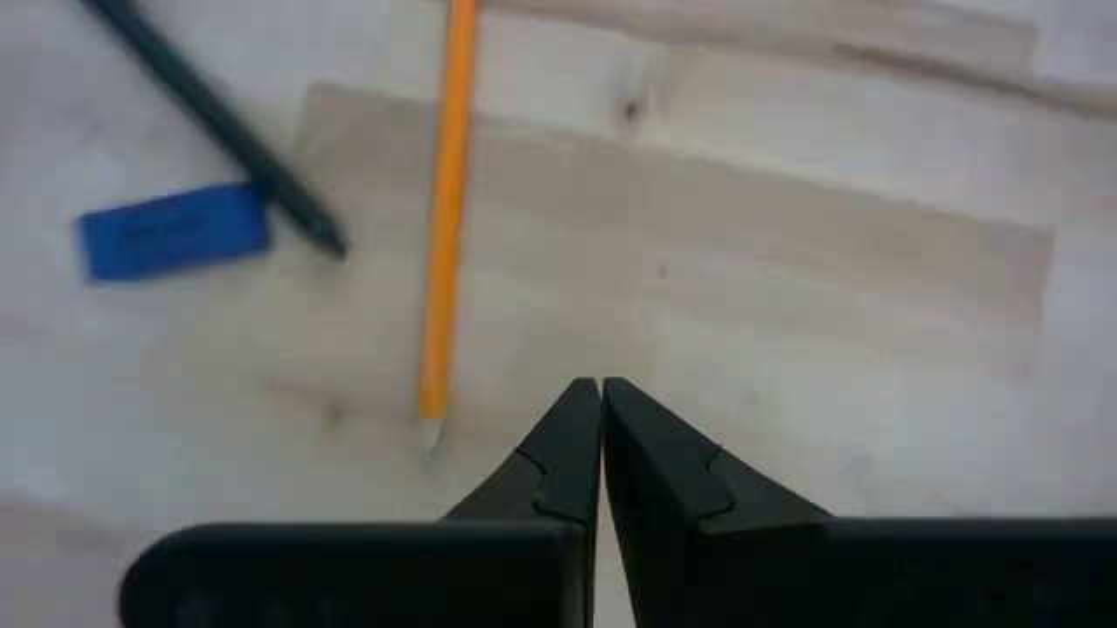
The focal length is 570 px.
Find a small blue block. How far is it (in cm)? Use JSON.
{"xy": [199, 227], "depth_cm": 15.8}
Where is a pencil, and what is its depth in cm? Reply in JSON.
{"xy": [440, 334], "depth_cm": 16.1}
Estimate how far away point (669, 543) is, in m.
0.07
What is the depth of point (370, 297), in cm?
16.2
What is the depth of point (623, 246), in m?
0.16
